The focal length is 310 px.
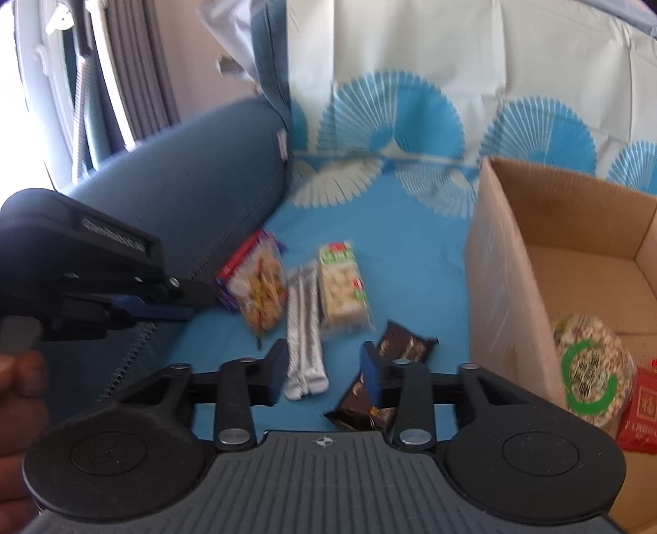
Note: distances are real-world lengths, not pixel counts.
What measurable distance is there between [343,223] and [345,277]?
0.146 metres

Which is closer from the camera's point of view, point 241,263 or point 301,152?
point 241,263

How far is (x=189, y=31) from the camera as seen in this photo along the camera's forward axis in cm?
61.2

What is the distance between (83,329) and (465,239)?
393 millimetres

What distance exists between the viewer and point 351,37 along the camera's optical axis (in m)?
0.426

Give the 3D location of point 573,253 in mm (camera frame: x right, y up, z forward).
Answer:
(315, 28, 295)

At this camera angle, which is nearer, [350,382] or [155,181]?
[350,382]

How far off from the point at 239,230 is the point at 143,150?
0.177 meters

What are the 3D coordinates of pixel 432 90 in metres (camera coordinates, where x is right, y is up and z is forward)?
(0.189, 0.326, 0.446)

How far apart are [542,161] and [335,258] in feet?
1.484

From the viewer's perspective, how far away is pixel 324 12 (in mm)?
414

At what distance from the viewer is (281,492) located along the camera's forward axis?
0.138 feet

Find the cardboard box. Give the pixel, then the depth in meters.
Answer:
(505,263), 0.180 meters

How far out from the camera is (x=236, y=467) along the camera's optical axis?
0.155 feet

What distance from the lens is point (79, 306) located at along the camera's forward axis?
0.478ft

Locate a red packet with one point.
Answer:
[641, 411]

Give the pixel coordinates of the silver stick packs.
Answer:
(306, 329)

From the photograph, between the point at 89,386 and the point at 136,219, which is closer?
the point at 89,386

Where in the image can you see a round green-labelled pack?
(591, 378)

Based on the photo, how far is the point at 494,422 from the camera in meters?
0.057

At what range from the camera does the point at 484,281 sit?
0.239 m
